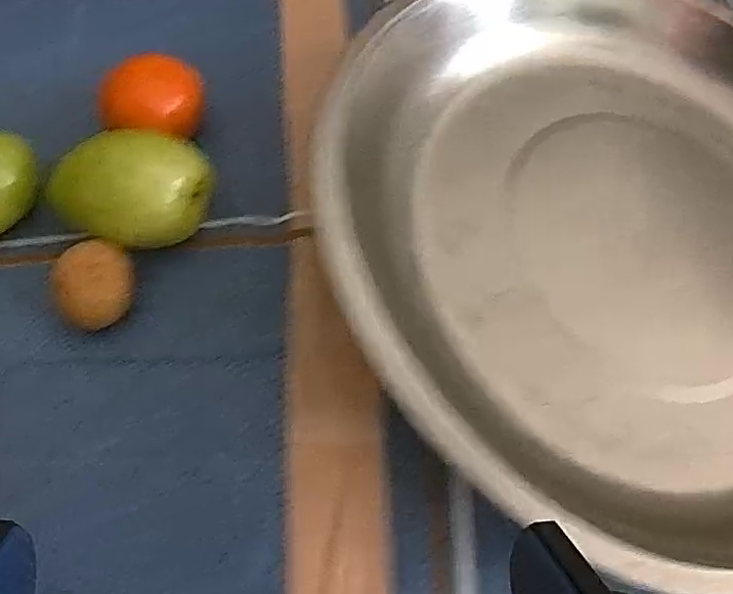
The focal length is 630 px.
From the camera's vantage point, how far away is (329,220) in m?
0.157

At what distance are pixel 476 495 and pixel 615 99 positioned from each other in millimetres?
162

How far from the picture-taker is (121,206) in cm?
16.6

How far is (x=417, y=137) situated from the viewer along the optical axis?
0.662 ft

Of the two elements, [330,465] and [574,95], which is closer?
[330,465]

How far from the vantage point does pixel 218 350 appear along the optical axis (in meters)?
0.173

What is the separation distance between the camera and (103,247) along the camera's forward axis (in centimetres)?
16.9

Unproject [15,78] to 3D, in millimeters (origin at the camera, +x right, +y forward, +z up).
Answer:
(-143, 224, 97)

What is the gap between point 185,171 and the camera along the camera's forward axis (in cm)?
17.0

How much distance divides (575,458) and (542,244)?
0.068 metres

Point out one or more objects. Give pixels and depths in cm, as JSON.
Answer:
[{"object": "steel bowl", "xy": [631, 267], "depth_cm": 19.2}]

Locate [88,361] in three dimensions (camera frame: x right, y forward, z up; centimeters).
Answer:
(-8.1, 17.0, -1.8)

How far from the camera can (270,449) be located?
161 mm

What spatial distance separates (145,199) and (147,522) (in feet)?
0.291

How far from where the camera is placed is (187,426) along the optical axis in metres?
0.162

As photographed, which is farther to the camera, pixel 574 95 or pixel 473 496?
pixel 574 95

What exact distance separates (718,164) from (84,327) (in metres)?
0.233

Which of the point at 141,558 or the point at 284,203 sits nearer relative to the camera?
the point at 141,558
